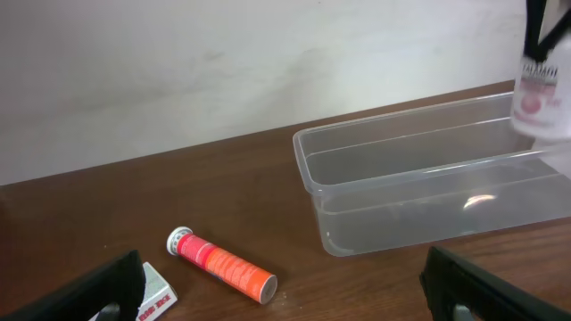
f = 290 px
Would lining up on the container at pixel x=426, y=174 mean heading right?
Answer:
yes
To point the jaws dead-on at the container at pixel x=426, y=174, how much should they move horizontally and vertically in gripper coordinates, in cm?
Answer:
right by 12.0 cm, down by 4.6 cm
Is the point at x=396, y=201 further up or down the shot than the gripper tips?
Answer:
up
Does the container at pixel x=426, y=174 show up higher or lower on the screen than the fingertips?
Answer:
higher
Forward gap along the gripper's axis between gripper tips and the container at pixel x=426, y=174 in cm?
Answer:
around 14.6 cm
